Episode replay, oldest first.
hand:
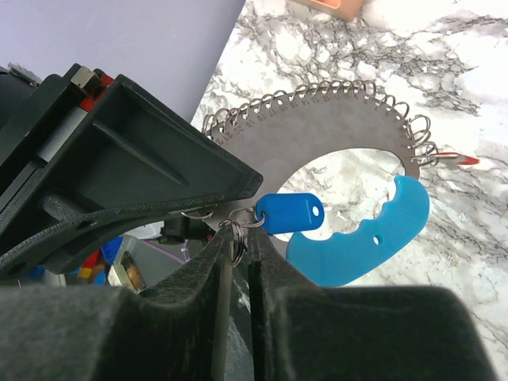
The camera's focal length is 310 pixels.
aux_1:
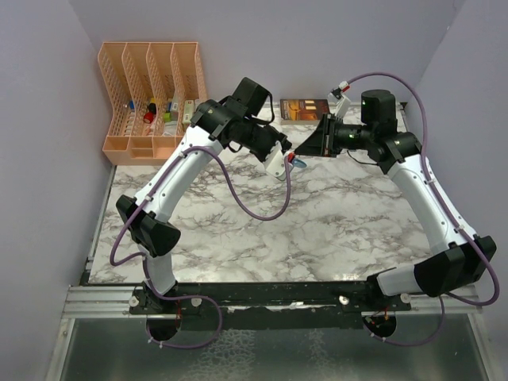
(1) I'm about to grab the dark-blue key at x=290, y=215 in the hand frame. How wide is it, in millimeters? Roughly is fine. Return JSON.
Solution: {"result_mm": 21}
